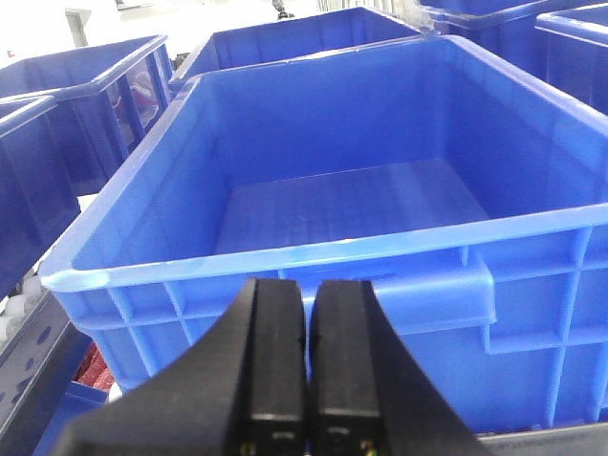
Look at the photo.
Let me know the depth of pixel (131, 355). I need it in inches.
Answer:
10 inches
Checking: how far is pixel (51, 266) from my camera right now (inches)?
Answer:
9 inches
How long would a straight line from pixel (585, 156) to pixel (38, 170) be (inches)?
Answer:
22 inches
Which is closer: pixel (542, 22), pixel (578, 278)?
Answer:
pixel (578, 278)
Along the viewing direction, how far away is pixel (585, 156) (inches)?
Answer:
12 inches
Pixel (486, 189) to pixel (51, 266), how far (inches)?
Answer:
16 inches
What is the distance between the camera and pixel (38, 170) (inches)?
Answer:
22 inches
